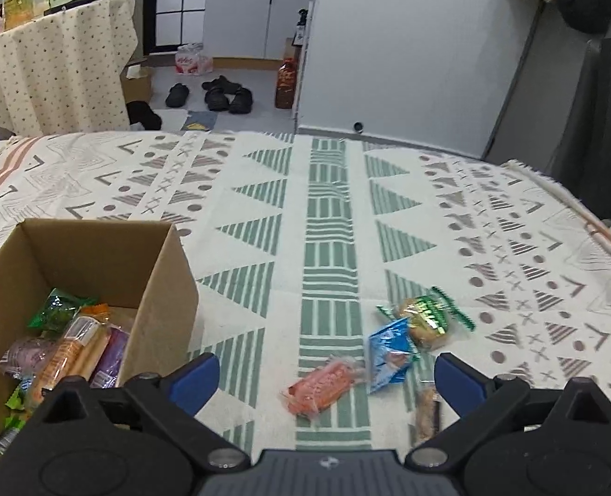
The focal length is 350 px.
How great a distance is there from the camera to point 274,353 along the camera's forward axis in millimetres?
261

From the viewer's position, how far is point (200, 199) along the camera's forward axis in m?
0.41

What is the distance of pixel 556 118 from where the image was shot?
96.7 cm

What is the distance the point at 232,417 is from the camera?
21.7 centimetres

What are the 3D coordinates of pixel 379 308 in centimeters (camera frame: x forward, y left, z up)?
(29.6, -6.5, -5.2)

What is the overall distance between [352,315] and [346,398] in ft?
0.26

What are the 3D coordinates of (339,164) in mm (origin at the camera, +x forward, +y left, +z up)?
(491, -48, 121)

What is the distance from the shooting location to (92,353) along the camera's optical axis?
186 millimetres

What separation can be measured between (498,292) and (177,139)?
1.665 feet

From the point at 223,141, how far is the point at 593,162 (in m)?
0.67

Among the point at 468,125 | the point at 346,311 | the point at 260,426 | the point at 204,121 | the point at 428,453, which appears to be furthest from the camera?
the point at 204,121

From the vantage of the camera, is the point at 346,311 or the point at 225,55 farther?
the point at 225,55

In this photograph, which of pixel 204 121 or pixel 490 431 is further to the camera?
pixel 204 121

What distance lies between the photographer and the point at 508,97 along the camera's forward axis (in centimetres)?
128.5

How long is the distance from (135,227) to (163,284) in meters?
0.05

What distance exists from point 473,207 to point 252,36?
2367 millimetres

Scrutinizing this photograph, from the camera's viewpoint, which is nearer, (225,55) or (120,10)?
(120,10)

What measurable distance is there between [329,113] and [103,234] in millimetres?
1412

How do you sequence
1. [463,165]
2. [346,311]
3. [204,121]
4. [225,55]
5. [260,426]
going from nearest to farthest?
[260,426] → [346,311] → [463,165] → [204,121] → [225,55]

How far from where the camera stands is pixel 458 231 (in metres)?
0.40

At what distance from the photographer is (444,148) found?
1524 mm

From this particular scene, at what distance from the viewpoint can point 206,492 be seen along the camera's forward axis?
47 millimetres

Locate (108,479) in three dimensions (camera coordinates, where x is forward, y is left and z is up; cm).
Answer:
(4.5, 3.7, -4.1)
